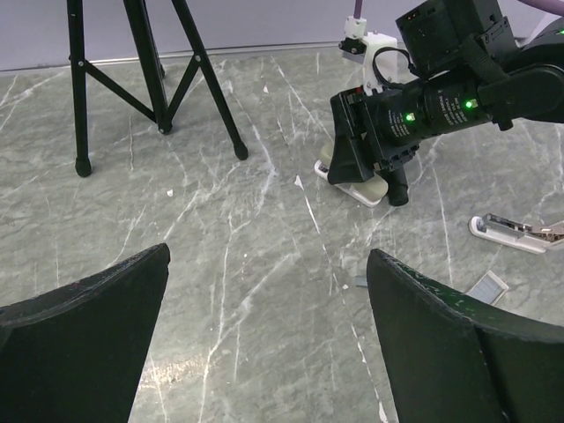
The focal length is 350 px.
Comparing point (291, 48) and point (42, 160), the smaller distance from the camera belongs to point (42, 160).
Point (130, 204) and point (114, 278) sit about 37.3 centimeters from each other.
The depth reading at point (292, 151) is 52.2 centimeters.
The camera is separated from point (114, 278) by 10.3 centimeters.
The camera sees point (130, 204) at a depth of 44.6 centimeters.
